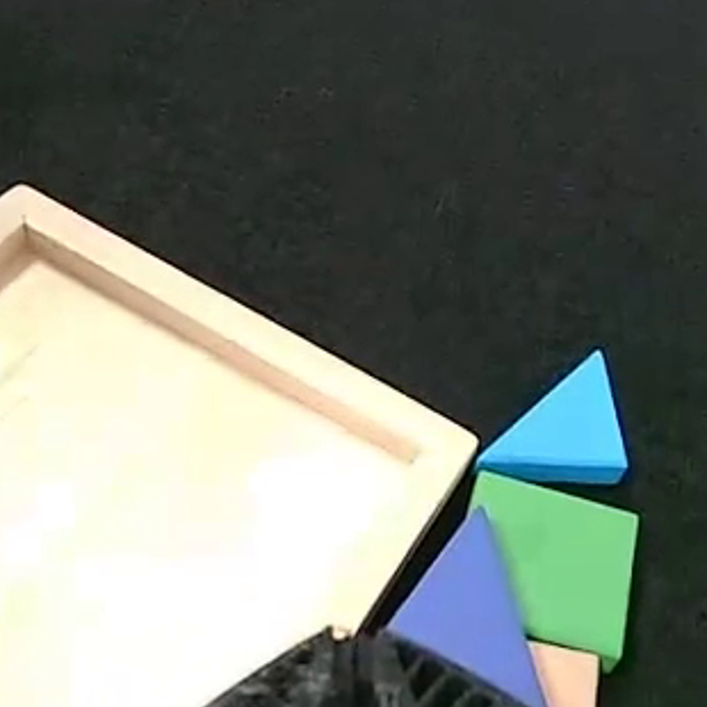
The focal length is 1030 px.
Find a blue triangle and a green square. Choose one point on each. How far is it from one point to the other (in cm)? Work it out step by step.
Blue triangle: pixel (564, 436), depth ≈ 22.6 cm
Green square: pixel (564, 543), depth ≈ 21.4 cm
Offset across the image ≈ 2.3 cm
Depth offset = 22.6 - 21.4 = 1.2 cm
Distance = √(offset across the image² + depth offset²) = √(2.3² + 1.2²) = 2.6 cm
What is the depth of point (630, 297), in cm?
26.2
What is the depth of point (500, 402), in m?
0.237
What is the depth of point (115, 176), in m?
0.253
